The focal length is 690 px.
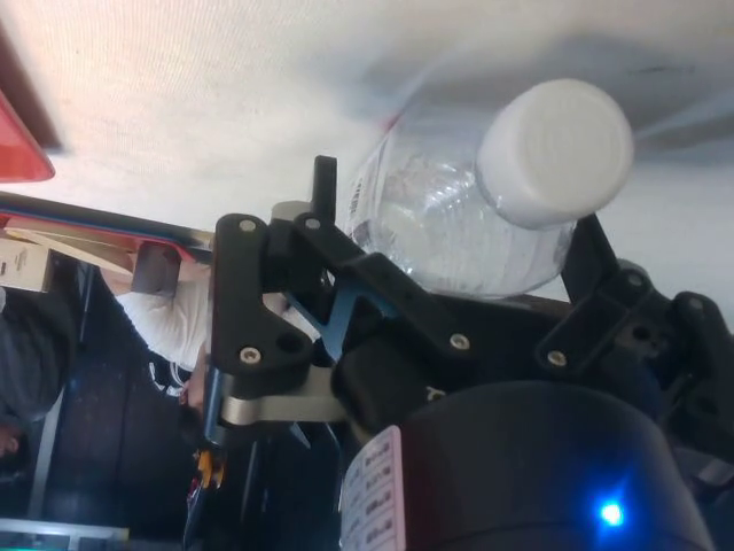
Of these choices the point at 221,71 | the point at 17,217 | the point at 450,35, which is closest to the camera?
the point at 450,35

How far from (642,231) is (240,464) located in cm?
486.7

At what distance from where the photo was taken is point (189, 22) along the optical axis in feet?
0.654

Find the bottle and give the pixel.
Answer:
[459, 224]

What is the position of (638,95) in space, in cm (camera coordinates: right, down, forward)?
(7.6, -5.4, 20.0)

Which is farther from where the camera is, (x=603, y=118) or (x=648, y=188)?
(x=648, y=188)

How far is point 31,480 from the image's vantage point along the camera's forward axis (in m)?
4.452

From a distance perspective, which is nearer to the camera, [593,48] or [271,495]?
[593,48]

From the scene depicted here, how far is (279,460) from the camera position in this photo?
14.416 ft

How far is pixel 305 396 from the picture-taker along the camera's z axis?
5.62 inches

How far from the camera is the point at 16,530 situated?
4.347 metres

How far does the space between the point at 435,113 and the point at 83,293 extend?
15.058ft

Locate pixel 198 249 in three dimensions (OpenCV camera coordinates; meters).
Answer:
(-0.347, -0.078, 1.426)

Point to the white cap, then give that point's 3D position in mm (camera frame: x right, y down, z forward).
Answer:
(554, 152), at (45, -33, 169)

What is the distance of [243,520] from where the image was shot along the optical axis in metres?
4.942

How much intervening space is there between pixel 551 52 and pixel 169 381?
7.312 ft

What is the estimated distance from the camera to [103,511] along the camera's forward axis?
4.566m

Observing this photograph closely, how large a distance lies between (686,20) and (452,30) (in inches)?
2.13

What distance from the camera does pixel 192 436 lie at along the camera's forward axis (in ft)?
5.948
